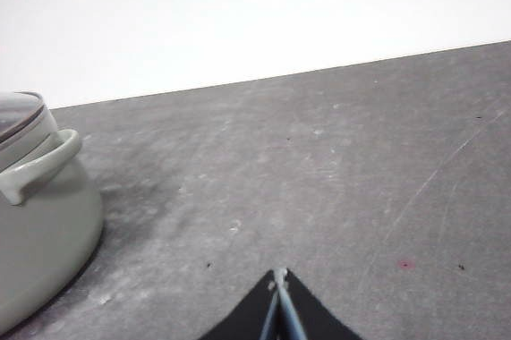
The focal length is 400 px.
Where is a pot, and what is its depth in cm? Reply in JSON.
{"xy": [44, 200], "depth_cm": 30.5}
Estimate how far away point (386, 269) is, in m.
0.294
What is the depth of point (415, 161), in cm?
40.9
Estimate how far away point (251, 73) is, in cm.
78.4
